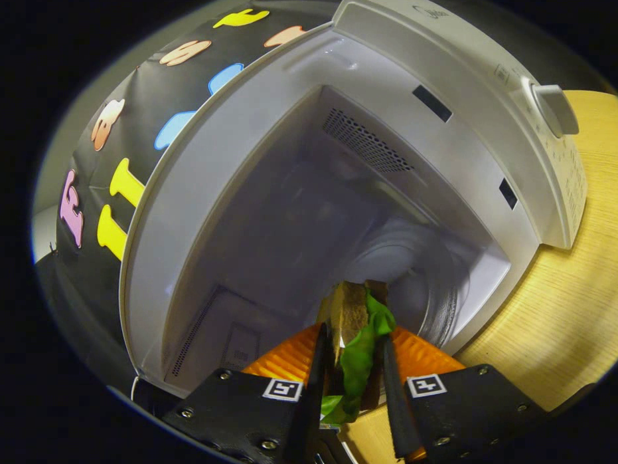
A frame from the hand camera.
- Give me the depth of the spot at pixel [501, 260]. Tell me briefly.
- The distance from the camera to the spot at pixel [501, 260] is 4.1 in.
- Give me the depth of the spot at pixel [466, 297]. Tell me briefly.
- The distance from the camera to the spot at pixel [466, 297] is 4.6 in.
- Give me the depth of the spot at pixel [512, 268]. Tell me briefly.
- The distance from the camera to the spot at pixel [512, 268] is 3.9 in.
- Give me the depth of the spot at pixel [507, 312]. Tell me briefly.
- The distance from the camera to the spot at pixel [507, 312] is 4.2 in.
